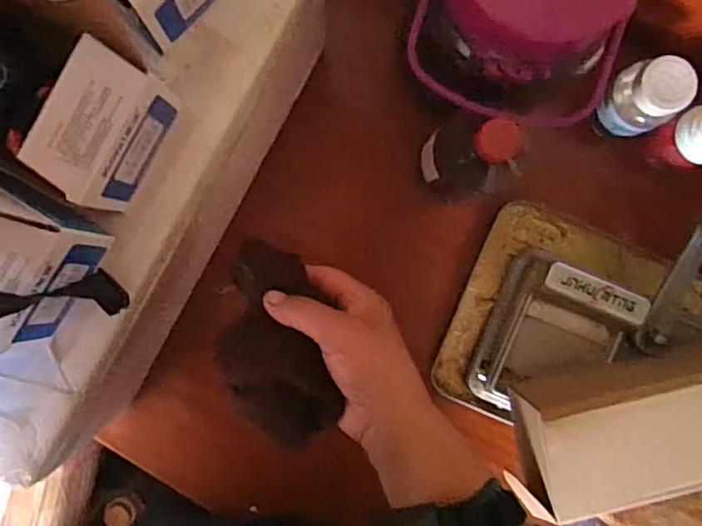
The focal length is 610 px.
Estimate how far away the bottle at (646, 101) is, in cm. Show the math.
Edge pixels: (594, 125), (695, 70)
True size ≈ 9.7 cm
Apparent size = √((695 - 594)² + (125 - 70)²) = 115 px
Depth = focal length × true size / apparent size = 610 × 9.7 / 115 = 51.5 cm
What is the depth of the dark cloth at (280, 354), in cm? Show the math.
Edge pixels: (261, 240), (288, 445)
True size ≈ 13.2 cm
Apparent size = √((288 - 261)² + (445 - 240)²) = 207 px
Depth = focal length × true size / apparent size = 610 × 13.2 / 207 = 38.9 cm
